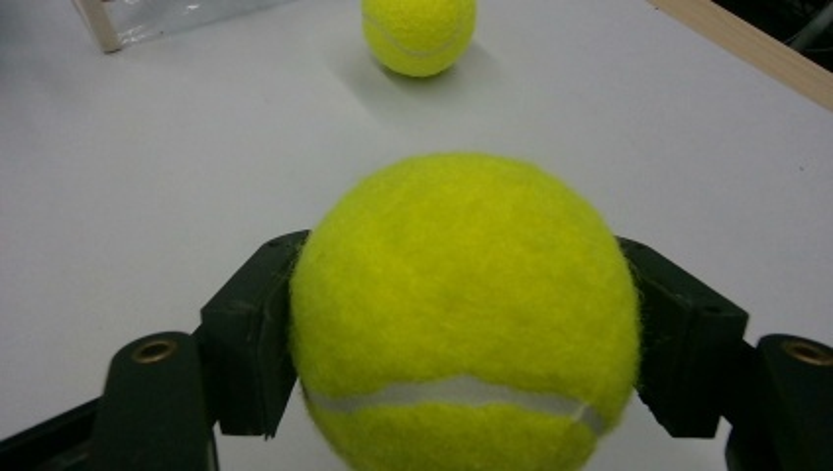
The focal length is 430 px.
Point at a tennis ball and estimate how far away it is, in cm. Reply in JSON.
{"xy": [464, 338], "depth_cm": 6.1}
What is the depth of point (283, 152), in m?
0.228
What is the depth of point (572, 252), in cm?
6.7
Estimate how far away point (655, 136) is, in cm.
25.7
